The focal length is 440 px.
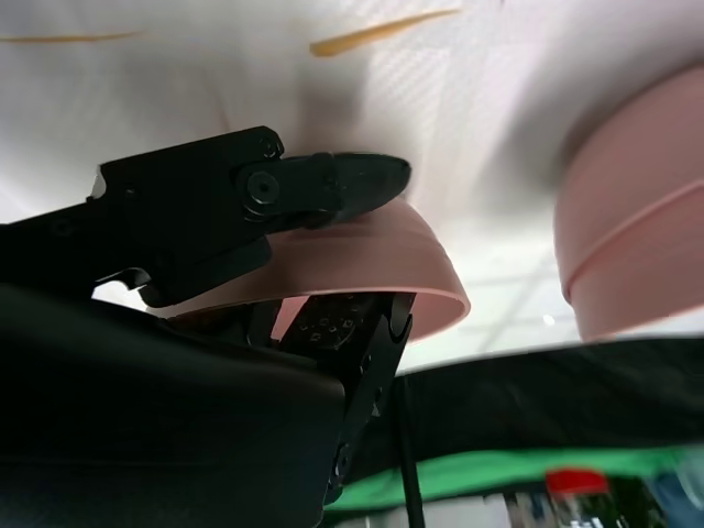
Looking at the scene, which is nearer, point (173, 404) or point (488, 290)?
point (173, 404)

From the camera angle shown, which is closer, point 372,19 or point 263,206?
point 263,206

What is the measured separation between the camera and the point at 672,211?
147 mm

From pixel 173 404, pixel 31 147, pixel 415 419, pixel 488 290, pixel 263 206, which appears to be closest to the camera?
pixel 173 404

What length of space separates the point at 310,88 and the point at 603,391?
85.0cm

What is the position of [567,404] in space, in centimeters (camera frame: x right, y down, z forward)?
(38.8, 25.2, 78.9)

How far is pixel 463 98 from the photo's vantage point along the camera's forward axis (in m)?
0.170

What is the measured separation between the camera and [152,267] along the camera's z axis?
75 millimetres

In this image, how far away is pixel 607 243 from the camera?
0.537ft

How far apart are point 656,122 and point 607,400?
0.778 meters

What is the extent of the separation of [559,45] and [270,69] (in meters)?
0.104

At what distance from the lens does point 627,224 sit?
15.6cm

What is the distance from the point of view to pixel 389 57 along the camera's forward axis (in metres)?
0.149

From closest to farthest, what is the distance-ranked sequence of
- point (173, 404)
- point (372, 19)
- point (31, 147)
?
point (173, 404), point (372, 19), point (31, 147)

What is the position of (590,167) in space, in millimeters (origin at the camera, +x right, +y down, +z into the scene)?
(99, -42, 181)

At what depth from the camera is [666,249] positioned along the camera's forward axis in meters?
0.146

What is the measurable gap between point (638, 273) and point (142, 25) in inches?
7.11

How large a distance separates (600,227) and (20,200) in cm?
23.9

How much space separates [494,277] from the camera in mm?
325

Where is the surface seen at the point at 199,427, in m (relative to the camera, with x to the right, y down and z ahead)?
(-0.023, 0.024, 0.064)

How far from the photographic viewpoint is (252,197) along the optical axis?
85 mm

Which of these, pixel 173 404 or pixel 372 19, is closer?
pixel 173 404
